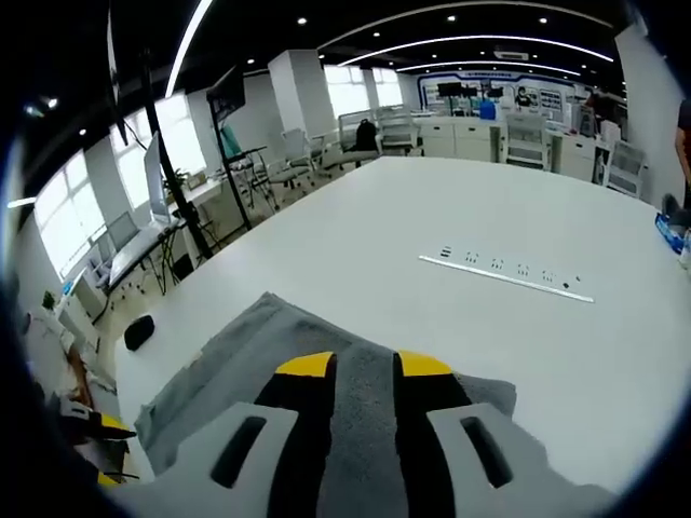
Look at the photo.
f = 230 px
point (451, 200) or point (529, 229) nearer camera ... point (529, 229)
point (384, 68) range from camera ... 5.01 meters
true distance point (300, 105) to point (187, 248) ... 3.12 meters
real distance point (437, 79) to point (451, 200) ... 6.83 meters
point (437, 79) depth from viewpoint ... 4.82 meters
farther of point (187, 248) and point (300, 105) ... point (300, 105)
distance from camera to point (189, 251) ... 1.63 meters
